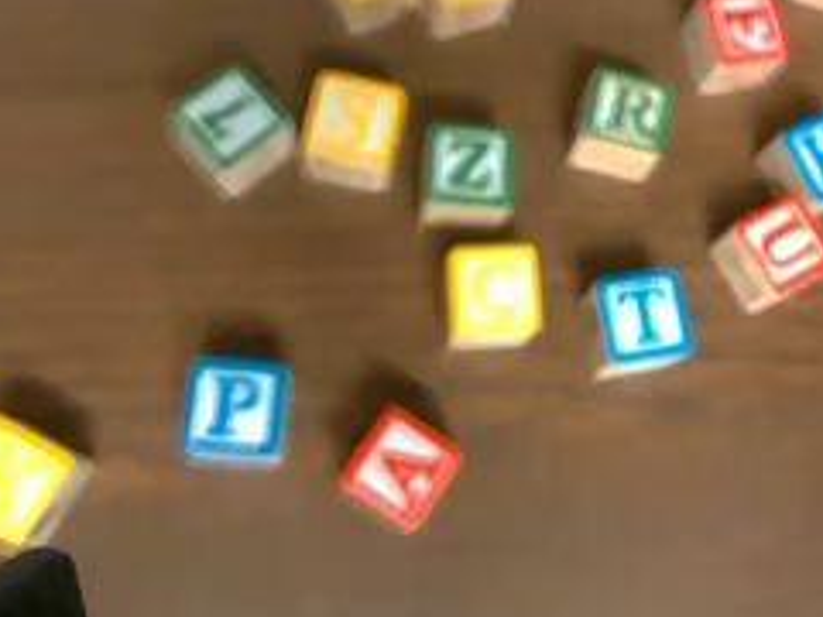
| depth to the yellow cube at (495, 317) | 38.0cm |
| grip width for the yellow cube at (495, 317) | 3.2cm |
